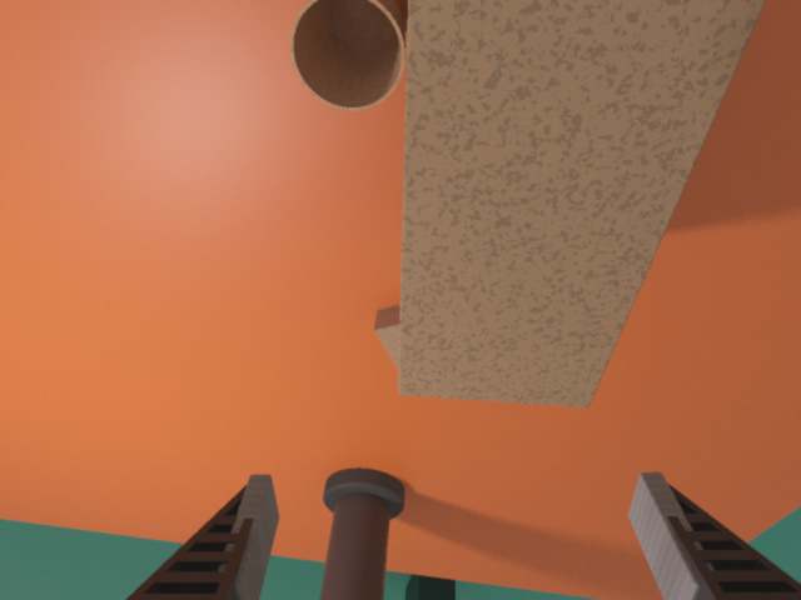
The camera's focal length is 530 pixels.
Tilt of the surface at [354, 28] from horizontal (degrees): 0
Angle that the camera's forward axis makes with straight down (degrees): 43
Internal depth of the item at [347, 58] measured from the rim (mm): 53
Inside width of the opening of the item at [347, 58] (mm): 45
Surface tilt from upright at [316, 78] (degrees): 4
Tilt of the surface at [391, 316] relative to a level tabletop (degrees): 90
